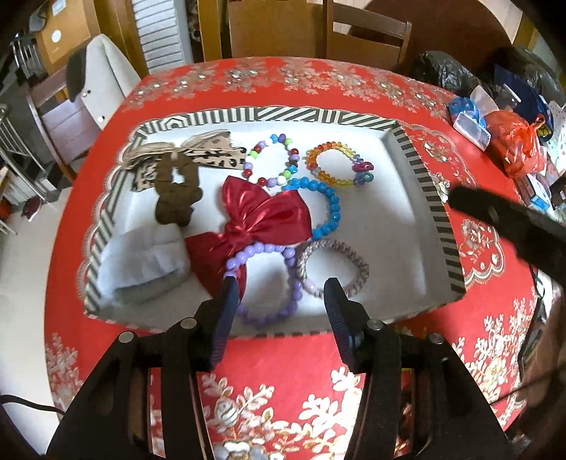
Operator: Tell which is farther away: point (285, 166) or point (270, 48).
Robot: point (270, 48)
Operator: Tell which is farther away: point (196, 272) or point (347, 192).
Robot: point (347, 192)
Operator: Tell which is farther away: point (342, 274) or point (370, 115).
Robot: point (370, 115)
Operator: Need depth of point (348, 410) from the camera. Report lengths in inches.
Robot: 5.1
